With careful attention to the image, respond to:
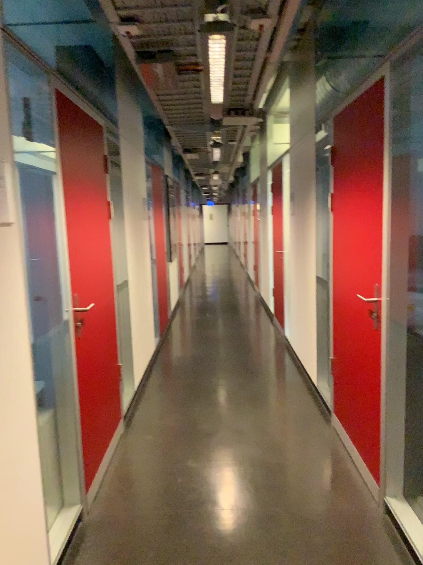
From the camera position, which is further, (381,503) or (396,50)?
(381,503)

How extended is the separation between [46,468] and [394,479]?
1655mm

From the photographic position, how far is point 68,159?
2328mm

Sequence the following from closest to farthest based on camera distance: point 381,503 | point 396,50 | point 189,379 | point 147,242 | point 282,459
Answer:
point 396,50
point 381,503
point 282,459
point 189,379
point 147,242

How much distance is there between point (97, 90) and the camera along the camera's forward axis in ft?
11.4

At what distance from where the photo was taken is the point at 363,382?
102 inches

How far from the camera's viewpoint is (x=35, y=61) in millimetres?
2049

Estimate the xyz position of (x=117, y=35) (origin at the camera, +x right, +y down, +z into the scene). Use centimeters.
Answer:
(-45, -116, 225)

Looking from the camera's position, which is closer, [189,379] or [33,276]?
[33,276]

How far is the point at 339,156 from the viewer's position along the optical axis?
9.31ft

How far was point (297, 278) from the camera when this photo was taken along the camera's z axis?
4180mm

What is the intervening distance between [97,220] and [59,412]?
1.12 metres

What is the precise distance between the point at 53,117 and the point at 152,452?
207cm

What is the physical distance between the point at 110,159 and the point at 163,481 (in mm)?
2167

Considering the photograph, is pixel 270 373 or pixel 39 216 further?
pixel 270 373

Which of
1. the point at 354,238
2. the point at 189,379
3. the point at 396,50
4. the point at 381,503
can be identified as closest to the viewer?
the point at 396,50

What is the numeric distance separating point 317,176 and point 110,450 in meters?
2.37

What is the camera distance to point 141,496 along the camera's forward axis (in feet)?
8.27

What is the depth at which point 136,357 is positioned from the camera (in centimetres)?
417

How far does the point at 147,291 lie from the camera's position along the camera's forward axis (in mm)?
4852

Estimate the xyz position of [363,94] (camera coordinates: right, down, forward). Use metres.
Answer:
(0.78, -0.92, 2.38)

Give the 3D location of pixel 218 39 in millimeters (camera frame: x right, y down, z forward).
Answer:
(35, -1104, 2182)

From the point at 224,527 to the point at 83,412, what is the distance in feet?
2.97
